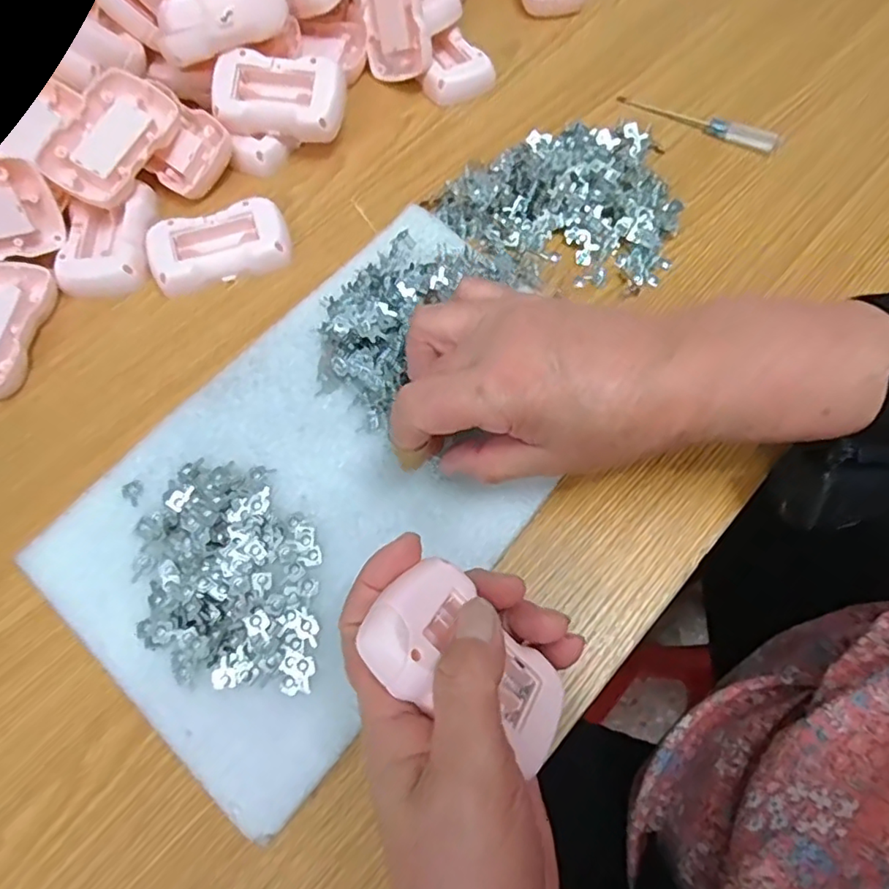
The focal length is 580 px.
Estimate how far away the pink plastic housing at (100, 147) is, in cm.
37.1
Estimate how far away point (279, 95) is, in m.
0.377
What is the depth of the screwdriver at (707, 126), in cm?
42.2
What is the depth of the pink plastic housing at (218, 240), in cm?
36.4
